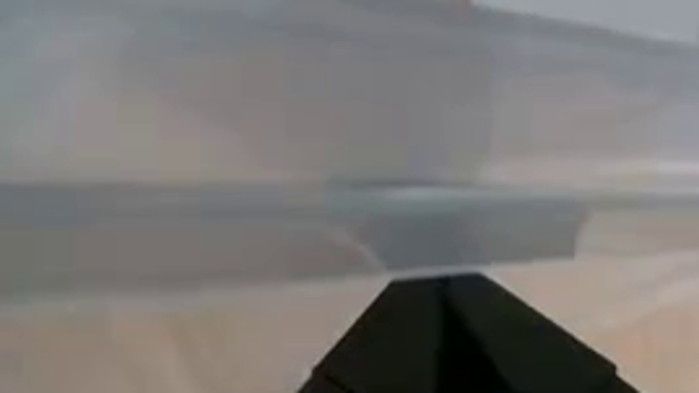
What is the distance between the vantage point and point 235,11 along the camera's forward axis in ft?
0.84

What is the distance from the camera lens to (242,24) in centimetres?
25.5

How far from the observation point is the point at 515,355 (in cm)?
7.8

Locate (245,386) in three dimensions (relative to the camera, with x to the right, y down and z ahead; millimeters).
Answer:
(-25, 45, 200)

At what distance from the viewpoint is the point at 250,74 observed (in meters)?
0.25

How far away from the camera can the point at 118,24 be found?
0.23m

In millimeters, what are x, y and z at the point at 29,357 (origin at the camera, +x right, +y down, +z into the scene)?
(-67, 34, 176)

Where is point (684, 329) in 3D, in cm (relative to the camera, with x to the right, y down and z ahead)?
(12.3, 4.8, 31.2)

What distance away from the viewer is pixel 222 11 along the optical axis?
25.3cm

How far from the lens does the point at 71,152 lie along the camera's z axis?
206 millimetres

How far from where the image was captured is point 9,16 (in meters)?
0.21

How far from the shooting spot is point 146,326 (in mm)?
197
